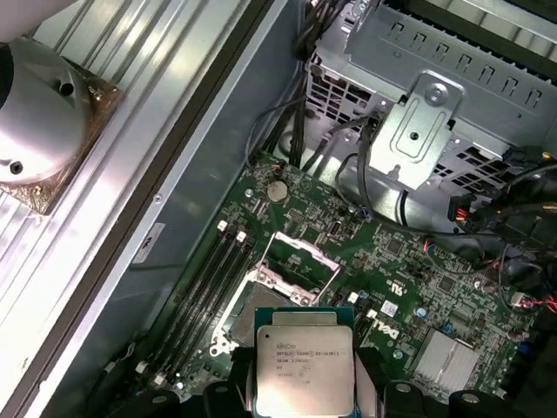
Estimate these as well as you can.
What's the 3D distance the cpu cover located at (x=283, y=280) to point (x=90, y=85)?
0.296 m.
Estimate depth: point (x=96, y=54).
0.389 m.
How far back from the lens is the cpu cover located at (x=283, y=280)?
0.316 m.
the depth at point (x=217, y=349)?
0.320 m.
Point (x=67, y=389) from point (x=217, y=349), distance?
0.124 m.
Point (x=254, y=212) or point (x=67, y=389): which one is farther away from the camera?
Point (x=254, y=212).
